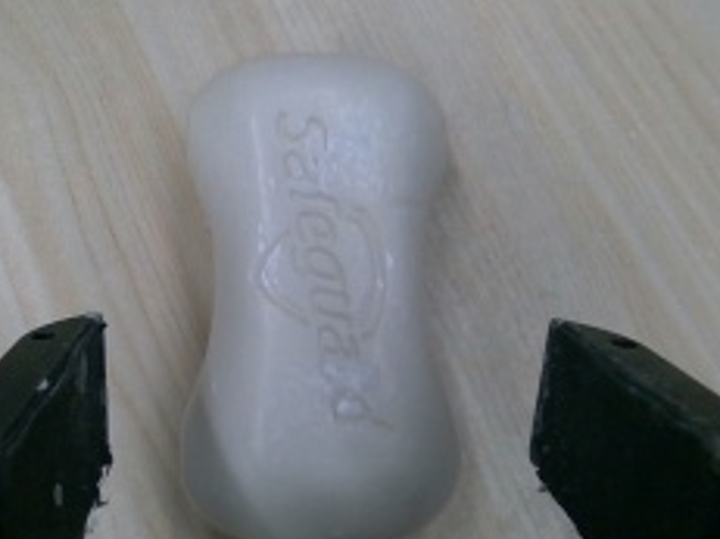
Q: Say how much deeper point x=241, y=79 sits than point x=628, y=391. Roughly is fine.
A: 4 cm
Q: Roughly how far is point x=478, y=400 from point x=101, y=238 in the actual scene? Roughly is fine.
A: 9 cm
Q: Roughly how far is point x=715, y=213 from point x=241, y=79 in the actual scene? Roughly is fine.
A: 12 cm
Q: the depth at point x=101, y=238? Roughly is fine.
A: 14 cm
Q: Which one is less deep in the scene, point x=690, y=531 or point x=715, y=213?
A: Point x=690, y=531
